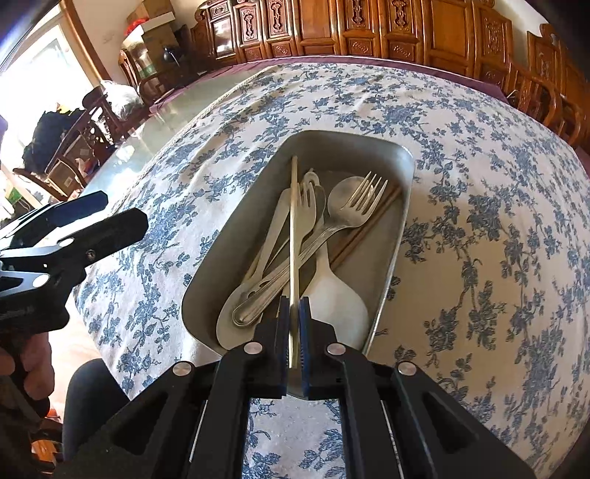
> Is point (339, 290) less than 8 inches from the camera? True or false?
True
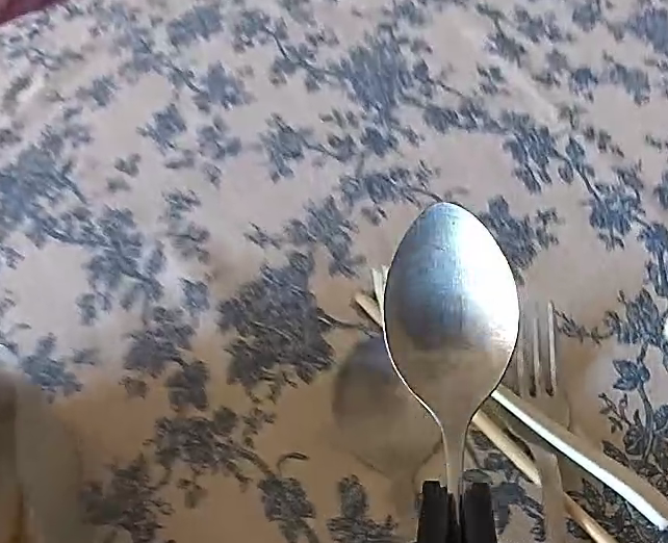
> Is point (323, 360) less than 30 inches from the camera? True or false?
True
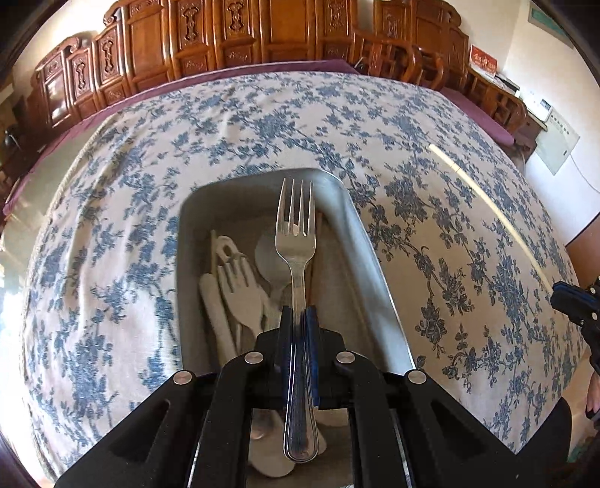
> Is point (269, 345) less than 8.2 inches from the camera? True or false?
True
